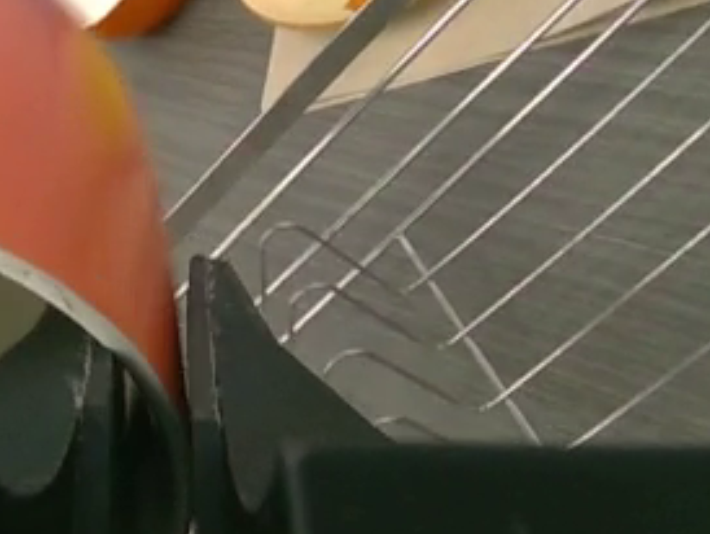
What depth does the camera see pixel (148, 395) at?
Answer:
Around 105 millimeters.
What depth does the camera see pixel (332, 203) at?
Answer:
Around 493 millimeters.
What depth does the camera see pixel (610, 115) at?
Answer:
Around 408 millimeters.
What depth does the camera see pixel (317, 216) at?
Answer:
Around 496 millimeters.
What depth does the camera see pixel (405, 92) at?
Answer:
Around 486 millimeters.
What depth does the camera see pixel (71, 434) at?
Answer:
Around 79 millimeters.
